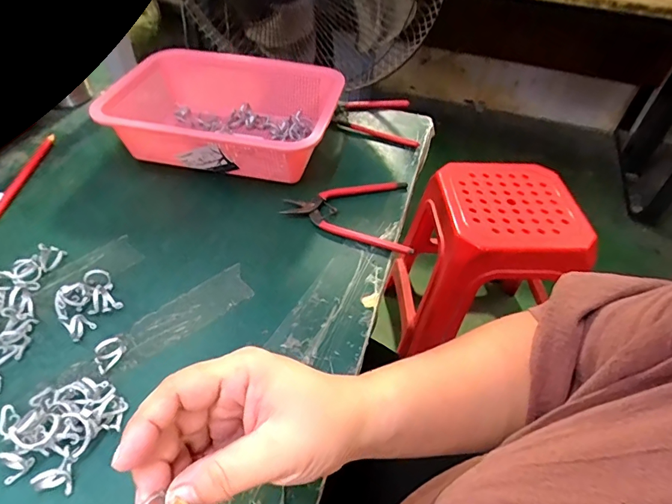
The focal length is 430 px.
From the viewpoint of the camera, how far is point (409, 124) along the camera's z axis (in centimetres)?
60.4

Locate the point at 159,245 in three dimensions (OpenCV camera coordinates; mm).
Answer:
(-180, -7, 442)

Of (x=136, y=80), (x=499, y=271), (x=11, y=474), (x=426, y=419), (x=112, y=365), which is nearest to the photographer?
(x=426, y=419)

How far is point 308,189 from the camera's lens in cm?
50.3

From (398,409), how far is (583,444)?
90 millimetres

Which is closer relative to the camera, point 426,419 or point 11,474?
point 426,419

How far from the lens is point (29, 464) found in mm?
298

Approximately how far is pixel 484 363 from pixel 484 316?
105.1cm

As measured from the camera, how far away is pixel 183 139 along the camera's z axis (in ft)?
1.555

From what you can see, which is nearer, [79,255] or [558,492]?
[558,492]

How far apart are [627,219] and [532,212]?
3.265ft

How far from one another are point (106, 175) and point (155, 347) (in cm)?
25.5

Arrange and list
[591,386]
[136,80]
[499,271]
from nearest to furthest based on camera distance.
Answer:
[591,386]
[136,80]
[499,271]

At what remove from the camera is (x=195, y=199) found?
48.8 centimetres

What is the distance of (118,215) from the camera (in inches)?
18.22

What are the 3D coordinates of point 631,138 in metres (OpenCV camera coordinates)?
(1.412, -0.542, 2.067)

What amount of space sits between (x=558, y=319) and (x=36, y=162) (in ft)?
1.939

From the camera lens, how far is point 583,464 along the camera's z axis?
7.29 inches

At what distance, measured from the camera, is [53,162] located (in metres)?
0.536

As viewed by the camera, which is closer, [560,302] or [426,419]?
[426,419]

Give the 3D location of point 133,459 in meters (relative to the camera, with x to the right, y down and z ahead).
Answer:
(-0.090, 0.092, 0.192)

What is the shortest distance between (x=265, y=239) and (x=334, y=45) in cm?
39.0

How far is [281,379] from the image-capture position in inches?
8.55
